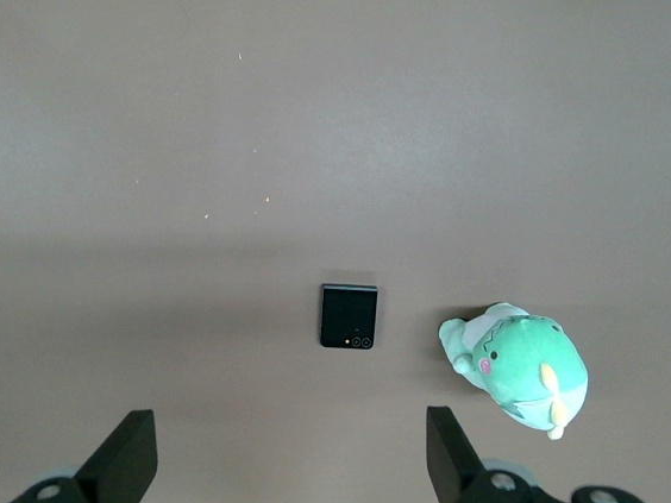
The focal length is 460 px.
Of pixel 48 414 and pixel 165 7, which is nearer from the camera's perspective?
pixel 165 7

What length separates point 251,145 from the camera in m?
0.576

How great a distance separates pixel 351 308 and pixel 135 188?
12.51 inches

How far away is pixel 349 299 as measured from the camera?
0.598 metres

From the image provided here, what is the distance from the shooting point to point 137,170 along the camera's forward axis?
576mm

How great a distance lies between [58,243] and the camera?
23.05 inches

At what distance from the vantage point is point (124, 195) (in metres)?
0.580

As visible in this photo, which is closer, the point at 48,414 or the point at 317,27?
the point at 317,27

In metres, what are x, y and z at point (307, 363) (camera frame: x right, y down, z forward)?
(-0.038, 0.150, 0.619)

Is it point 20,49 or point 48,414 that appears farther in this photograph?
point 48,414

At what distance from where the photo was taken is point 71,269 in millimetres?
591

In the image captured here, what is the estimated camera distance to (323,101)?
1.875ft

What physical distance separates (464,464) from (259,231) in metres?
0.499

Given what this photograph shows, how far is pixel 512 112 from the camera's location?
0.580m

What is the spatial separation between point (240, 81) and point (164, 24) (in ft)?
0.376

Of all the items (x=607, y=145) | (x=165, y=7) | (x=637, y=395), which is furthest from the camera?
(x=637, y=395)

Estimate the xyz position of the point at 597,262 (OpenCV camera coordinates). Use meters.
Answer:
(0.344, 0.014, 0.611)

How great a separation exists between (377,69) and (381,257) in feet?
0.772

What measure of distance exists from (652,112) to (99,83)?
694mm

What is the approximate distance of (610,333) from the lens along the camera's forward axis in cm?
62.5

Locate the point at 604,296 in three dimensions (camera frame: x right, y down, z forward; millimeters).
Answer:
(357, 60, 618)

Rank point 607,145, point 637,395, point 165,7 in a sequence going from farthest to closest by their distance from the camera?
point 637,395 > point 607,145 > point 165,7

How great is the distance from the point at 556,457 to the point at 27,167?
0.809 m
